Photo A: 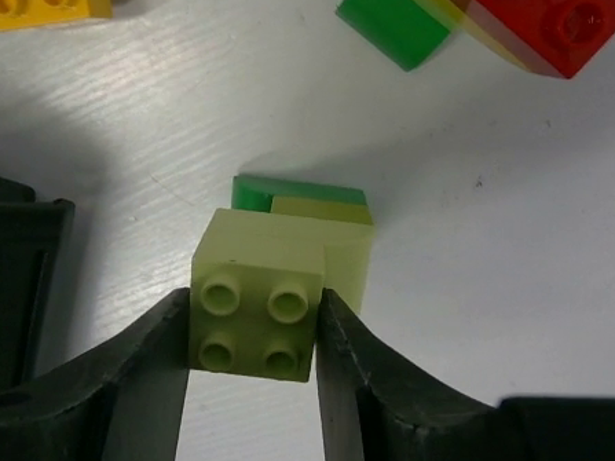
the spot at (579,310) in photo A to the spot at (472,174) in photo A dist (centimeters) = 7
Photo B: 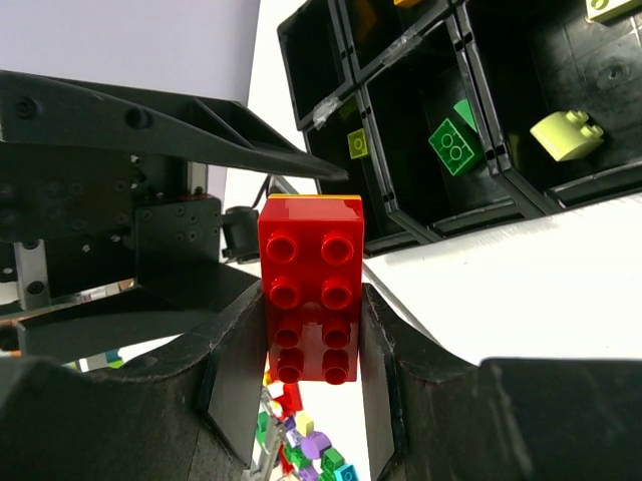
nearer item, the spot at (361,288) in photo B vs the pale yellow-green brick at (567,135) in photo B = spot at (361,288) in photo B
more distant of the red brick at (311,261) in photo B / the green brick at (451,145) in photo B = green brick
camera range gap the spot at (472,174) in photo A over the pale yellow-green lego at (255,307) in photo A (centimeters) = 6
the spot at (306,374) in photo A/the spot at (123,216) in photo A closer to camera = spot at (306,374) in photo A
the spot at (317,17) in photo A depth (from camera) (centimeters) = 18
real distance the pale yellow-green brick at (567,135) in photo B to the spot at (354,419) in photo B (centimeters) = 56
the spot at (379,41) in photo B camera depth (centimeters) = 41
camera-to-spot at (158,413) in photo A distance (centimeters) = 10
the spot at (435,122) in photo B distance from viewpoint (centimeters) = 42
